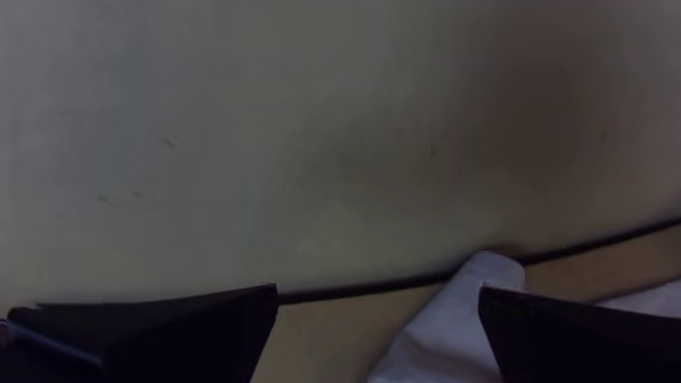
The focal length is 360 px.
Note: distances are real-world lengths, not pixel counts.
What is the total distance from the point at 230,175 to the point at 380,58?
110mm

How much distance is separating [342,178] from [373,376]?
0.148 m

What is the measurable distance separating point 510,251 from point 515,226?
0.041 meters

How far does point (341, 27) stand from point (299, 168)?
9.0 cm

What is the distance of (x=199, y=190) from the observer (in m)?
0.216

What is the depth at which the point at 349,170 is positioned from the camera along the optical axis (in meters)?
0.218

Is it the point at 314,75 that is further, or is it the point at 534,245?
the point at 534,245

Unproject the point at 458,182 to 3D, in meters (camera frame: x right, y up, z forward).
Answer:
(0.080, 0.007, 0.235)

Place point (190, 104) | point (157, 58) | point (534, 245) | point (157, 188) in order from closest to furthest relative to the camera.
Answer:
point (157, 58) → point (190, 104) → point (157, 188) → point (534, 245)

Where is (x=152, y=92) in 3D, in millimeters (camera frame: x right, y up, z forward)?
(-98, 51, 161)

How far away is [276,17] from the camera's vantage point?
0.468ft

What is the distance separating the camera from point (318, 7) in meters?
0.141

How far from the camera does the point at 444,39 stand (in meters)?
0.157

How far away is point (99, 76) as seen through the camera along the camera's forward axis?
148 mm

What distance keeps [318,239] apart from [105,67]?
18.6 cm

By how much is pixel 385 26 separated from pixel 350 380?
0.801 ft

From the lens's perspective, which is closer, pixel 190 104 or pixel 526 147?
pixel 190 104

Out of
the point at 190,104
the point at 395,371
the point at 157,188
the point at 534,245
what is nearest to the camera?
the point at 190,104

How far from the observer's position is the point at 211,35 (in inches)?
5.71

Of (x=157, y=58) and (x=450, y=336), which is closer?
(x=157, y=58)

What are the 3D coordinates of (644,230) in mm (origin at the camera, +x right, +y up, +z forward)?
(387, -48, 337)

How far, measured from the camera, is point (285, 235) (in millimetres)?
256

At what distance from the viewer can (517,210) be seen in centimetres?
26.8
